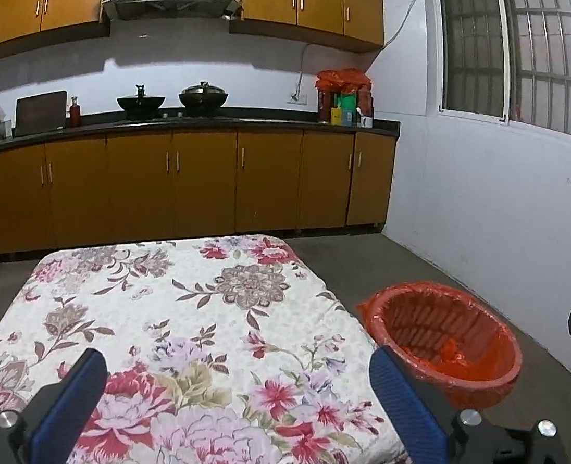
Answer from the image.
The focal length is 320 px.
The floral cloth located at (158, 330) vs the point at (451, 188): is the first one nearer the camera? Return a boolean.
true
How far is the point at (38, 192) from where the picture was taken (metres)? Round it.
I'd say 1.43 metres.
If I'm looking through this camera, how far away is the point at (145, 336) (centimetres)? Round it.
About 38 centimetres from the camera.
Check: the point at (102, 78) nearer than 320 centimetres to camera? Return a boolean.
true
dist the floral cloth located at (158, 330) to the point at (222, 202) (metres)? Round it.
Around 1.55 metres, point to point.
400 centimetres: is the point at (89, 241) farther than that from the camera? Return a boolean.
false
